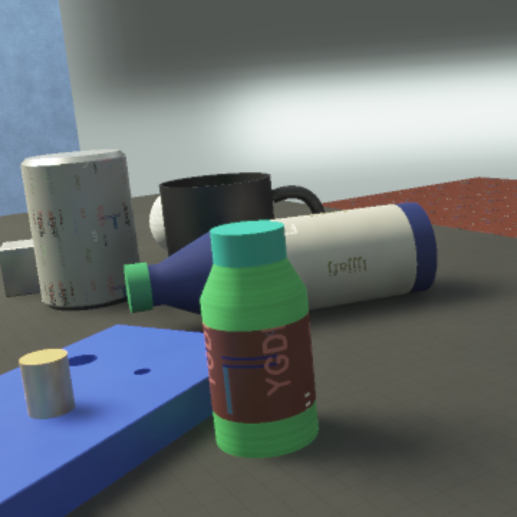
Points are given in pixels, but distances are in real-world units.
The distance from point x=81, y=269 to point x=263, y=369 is 11 in.
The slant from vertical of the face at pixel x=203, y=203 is 0°.
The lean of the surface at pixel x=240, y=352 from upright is 0°.
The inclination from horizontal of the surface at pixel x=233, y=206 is 90°.
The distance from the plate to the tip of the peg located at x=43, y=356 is 1 in.
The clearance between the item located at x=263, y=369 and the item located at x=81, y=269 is 9 in.
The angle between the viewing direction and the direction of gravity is 78°.
